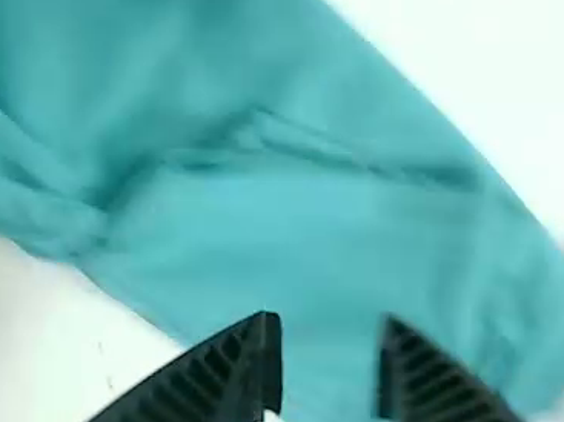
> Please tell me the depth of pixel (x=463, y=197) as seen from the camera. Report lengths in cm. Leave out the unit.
24.7
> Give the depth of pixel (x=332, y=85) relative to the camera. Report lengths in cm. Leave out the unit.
24.0
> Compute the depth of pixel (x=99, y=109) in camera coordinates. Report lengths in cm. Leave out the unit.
23.5
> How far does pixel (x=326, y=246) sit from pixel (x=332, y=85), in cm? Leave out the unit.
5.6
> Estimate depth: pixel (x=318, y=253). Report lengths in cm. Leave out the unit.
24.3
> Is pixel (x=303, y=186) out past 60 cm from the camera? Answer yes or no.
No
